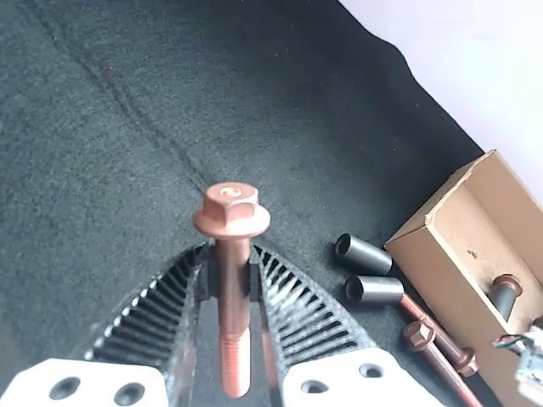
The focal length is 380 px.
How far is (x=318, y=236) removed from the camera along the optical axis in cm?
27.1

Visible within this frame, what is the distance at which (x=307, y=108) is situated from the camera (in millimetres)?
338

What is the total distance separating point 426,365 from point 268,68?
262mm

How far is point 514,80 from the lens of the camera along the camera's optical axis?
1.324 feet

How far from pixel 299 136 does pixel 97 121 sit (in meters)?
0.15

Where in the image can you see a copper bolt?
(232, 213)

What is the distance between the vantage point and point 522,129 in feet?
1.38

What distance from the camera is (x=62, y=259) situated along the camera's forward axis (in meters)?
0.18

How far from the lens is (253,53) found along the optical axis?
336mm

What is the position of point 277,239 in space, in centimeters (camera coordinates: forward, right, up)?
(25.0, 0.8, -2.7)

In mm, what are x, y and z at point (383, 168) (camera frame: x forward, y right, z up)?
(350, 109, 27)

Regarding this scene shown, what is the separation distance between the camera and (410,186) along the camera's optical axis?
0.36 meters

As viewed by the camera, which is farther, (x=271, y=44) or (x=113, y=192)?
(x=271, y=44)

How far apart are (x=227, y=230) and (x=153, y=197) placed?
128 millimetres

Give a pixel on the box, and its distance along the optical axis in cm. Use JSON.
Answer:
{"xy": [440, 254], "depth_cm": 27.2}

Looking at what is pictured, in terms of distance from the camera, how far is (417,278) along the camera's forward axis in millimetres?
290

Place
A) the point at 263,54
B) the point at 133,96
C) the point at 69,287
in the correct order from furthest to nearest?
the point at 263,54 → the point at 133,96 → the point at 69,287

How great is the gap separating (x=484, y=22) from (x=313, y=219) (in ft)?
0.98
